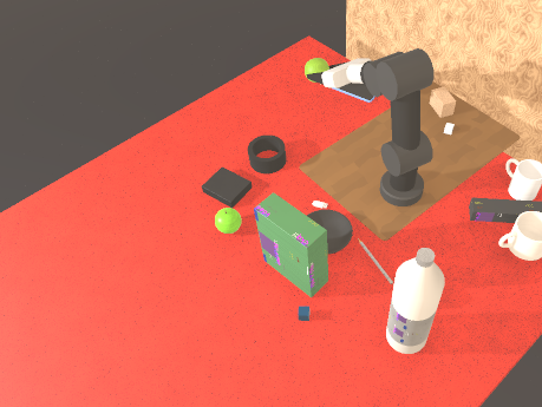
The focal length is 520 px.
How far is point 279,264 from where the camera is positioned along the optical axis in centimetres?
119.5

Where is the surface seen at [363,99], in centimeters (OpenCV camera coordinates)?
(28.0, -31.4, 157.7)

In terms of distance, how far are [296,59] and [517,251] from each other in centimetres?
94.7

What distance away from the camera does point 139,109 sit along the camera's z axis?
9.114 ft

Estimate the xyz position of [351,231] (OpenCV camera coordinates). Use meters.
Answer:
(0.194, 0.068, 1.245)

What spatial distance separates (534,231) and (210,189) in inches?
32.06

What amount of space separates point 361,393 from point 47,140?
2.19 m

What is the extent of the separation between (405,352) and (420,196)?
1.392ft

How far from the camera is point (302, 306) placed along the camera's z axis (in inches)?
44.85

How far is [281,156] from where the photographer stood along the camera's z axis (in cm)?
140.6

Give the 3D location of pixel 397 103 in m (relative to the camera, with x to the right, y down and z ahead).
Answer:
(0.276, -0.218, 1.127)

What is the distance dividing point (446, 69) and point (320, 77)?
482 millimetres

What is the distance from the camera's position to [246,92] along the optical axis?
165.3 centimetres

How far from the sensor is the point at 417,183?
1.31 metres

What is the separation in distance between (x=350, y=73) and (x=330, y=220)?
39.7 centimetres

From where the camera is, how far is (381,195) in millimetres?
1331

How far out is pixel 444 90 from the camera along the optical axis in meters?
1.50

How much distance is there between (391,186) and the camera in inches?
51.59
